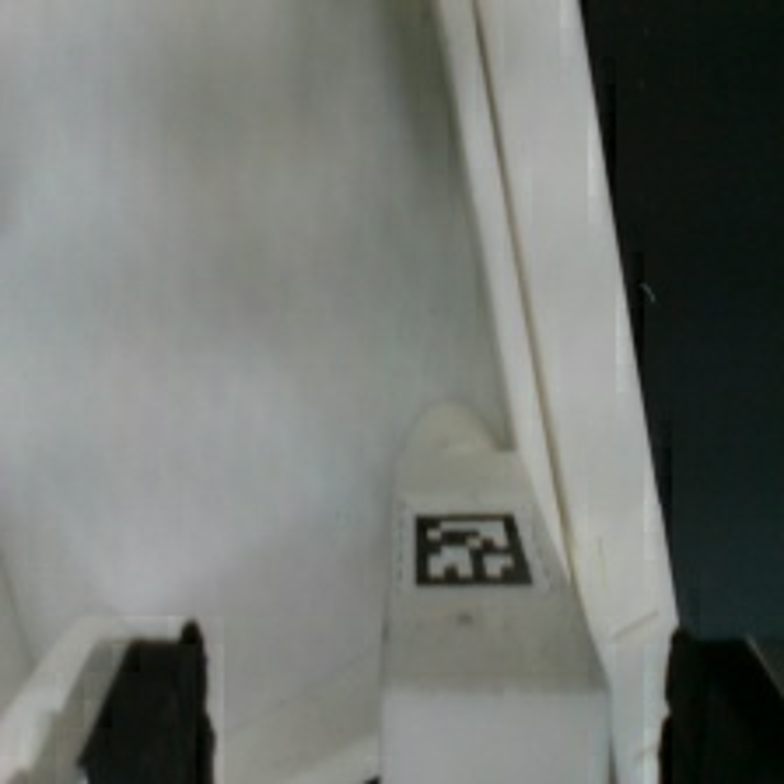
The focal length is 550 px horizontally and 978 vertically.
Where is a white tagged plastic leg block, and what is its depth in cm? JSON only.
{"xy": [495, 673], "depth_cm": 7.6}
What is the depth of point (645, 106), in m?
0.149
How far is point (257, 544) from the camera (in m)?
0.167
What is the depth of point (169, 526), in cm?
16.7
